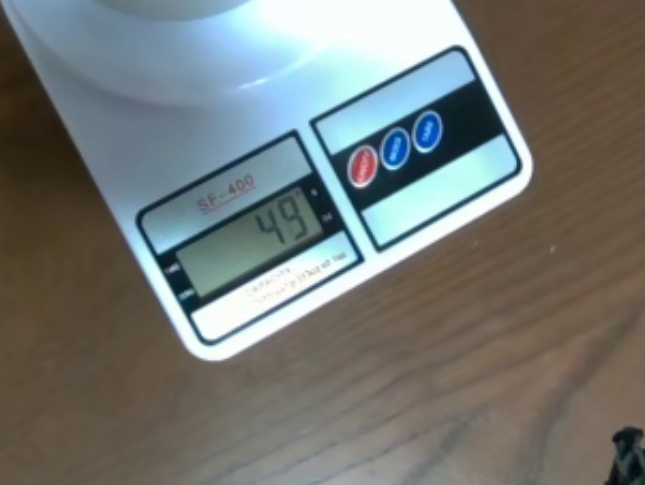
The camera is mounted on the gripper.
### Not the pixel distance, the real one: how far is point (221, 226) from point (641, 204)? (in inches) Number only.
6.9

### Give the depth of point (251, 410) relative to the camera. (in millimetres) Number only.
265

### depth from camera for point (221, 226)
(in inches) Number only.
9.9

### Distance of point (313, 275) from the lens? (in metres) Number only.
0.259

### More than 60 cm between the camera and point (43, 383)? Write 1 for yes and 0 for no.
0

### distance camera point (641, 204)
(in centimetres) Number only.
29.8

